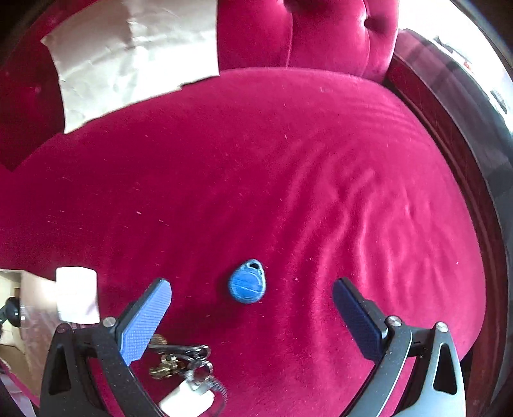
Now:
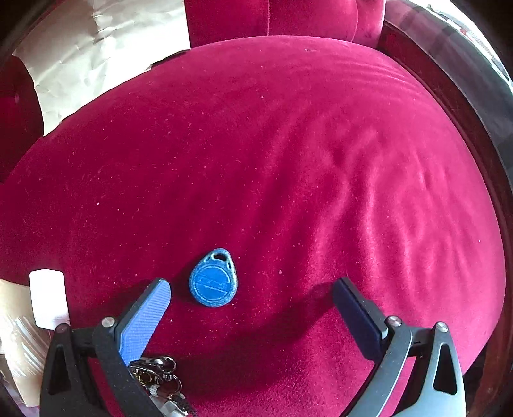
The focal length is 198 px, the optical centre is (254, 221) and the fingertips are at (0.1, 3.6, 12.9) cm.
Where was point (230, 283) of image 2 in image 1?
[260, 285]
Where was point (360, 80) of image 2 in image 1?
[365, 123]
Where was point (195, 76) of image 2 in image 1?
[226, 105]
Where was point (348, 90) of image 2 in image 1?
[354, 133]
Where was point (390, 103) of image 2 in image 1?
[388, 145]
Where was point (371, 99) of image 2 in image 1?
[372, 142]
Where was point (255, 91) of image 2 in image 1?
[280, 130]
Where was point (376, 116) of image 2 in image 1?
[374, 159]
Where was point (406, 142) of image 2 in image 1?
[398, 180]
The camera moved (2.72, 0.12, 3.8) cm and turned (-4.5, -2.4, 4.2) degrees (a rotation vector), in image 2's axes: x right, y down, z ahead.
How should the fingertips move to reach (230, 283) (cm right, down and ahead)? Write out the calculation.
Match in image 1: (260, 285)
Lens distortion: small
With the camera's turn undone = (260, 285) rotated by (4.5, 2.4, -4.2) degrees = (272, 267)
Parallax in x = 272 − 230 = 42 px
Pixels from centre = 272 − 254 = 18 px
Depth = (focal length × move right − pixels from centre × move ahead) / parallax = (198 × 2.72 − 18 × 3.8) / 42 = (538.56 − 68.4) / 42 = 470.16 / 42 = 11.2 cm
Right of the camera ≈ -1.4 cm
Down from the camera ≈ 3.7 cm
Offset = (right, down, depth) − fingertips = (-1.4, 3.7, 11.2) − (0.1, 3.6, 12.9) = (-1.5, 0.1, -1.7) cm
Between the fingers? yes
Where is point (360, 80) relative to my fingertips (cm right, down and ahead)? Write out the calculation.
Match in image 1: (365, 123)
Lens distortion: too large to triangulate
Estimated depth ≈ 16.6 cm
Right of the camera ≈ 12.7 cm
Down from the camera ≈ -16.8 cm
Offset = (right, down, depth) − fingertips = (12.7, -16.8, 16.6) − (0.1, 3.6, 12.9) = (12.6, -20.4, 3.7) cm
Between the fingers? no
